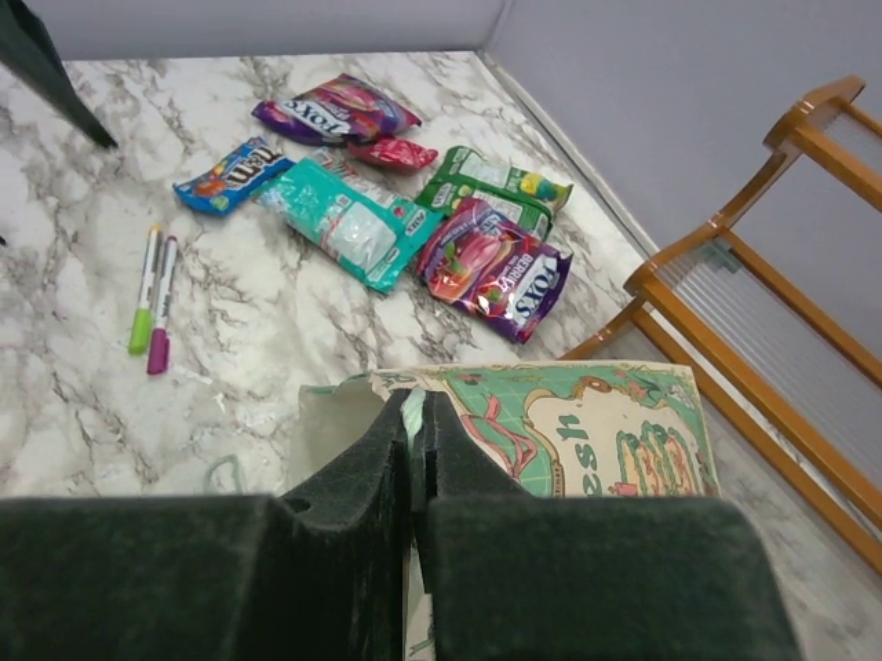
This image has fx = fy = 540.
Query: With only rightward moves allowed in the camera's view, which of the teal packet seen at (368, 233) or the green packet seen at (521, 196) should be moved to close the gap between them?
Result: The teal packet.
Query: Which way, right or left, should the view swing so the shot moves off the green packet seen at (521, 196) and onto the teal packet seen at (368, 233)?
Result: Left.
